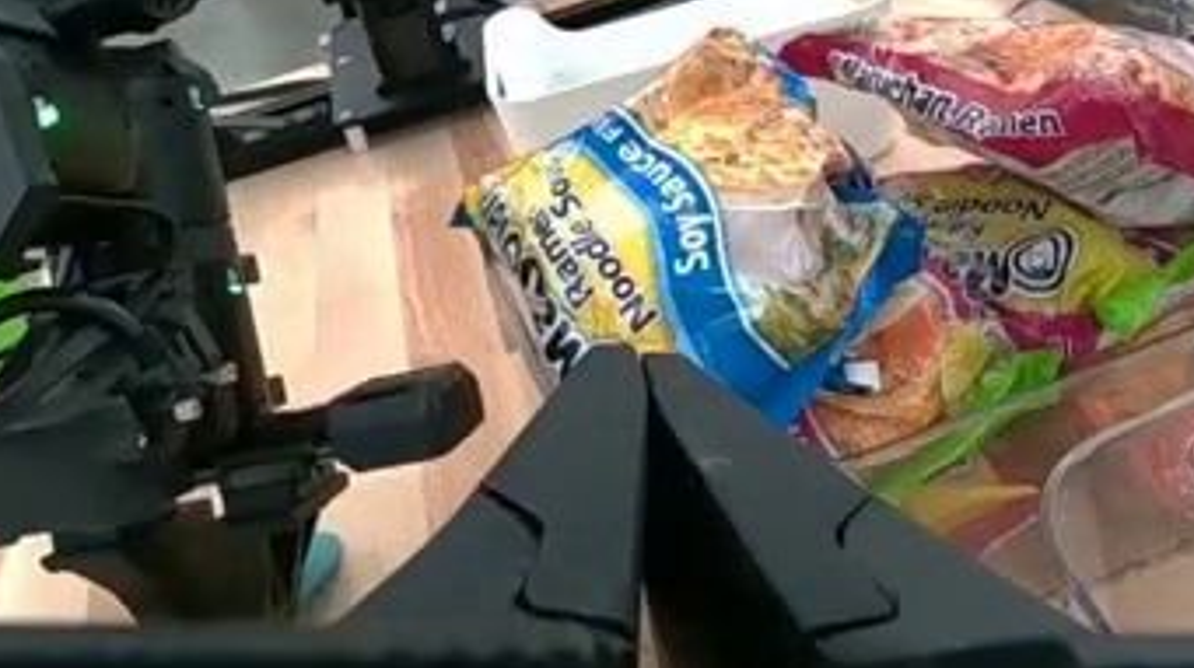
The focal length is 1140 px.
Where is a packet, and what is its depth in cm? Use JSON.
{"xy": [1178, 134], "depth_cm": 27.8}
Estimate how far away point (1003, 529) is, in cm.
30.9
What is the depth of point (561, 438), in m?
0.082
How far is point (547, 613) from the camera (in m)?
0.059
